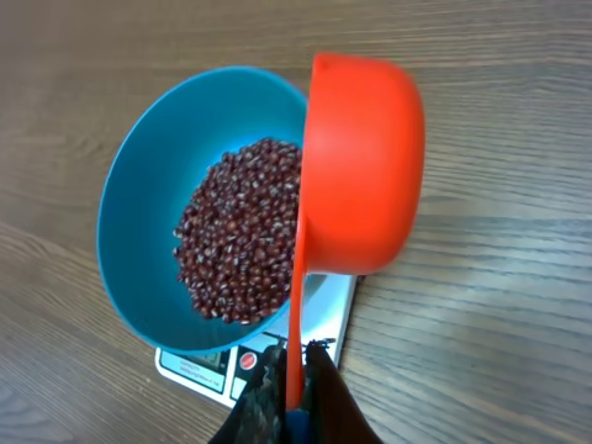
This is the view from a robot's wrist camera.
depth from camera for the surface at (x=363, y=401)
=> 26.7 cm
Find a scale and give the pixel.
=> (x=328, y=313)
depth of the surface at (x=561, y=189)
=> 23.9 cm
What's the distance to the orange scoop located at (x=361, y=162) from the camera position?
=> 9.8 cm
